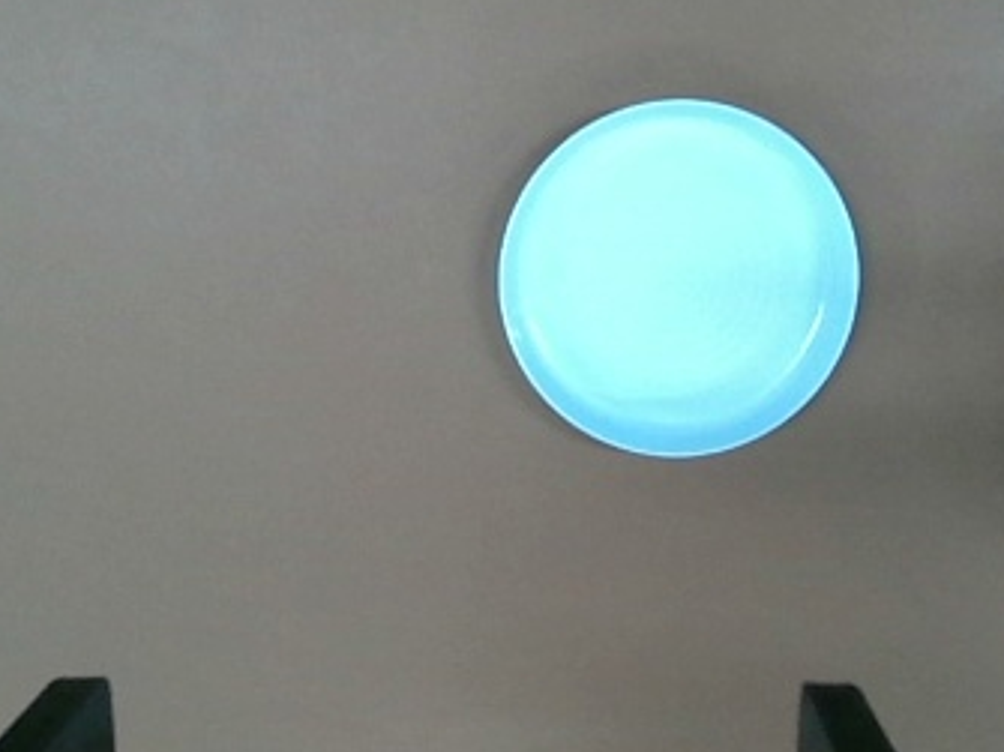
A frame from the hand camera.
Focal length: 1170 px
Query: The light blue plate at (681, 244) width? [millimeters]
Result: Approximately 186 millimeters
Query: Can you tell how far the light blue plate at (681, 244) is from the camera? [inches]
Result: Approximately 24.1 inches
